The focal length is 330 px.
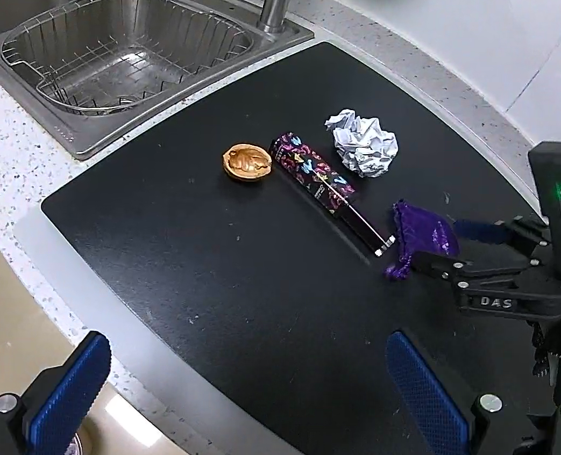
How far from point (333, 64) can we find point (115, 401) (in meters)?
0.995

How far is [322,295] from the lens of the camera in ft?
0.751

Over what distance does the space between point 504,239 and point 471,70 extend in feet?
0.985

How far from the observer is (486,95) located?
0.408m

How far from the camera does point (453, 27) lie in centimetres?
37.1

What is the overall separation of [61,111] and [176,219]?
179 millimetres

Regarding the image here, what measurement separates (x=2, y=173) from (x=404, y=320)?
34.9cm

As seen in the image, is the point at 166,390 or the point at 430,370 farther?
the point at 166,390

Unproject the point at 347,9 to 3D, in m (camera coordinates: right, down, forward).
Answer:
(0.116, -0.347, 0.437)

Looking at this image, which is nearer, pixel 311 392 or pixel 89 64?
pixel 311 392

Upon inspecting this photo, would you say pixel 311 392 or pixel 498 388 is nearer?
pixel 311 392

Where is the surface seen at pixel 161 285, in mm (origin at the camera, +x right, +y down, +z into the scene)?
(-75, 37, 198)

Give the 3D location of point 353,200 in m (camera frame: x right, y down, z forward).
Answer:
(0.058, -0.021, 0.257)

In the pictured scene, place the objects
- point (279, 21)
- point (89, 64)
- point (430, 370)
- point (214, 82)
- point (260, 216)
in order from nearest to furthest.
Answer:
point (430, 370)
point (260, 216)
point (214, 82)
point (279, 21)
point (89, 64)

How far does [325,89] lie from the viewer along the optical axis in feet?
1.209

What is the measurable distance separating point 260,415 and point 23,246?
0.642ft

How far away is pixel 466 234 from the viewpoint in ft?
0.885

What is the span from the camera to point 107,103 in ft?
1.544

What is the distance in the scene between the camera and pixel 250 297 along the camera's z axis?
212 millimetres

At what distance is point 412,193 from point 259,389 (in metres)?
0.238

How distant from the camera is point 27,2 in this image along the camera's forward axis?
1.625 feet

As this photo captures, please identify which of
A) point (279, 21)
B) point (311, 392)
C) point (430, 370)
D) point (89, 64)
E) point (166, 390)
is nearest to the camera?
point (430, 370)

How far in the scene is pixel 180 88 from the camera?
296mm
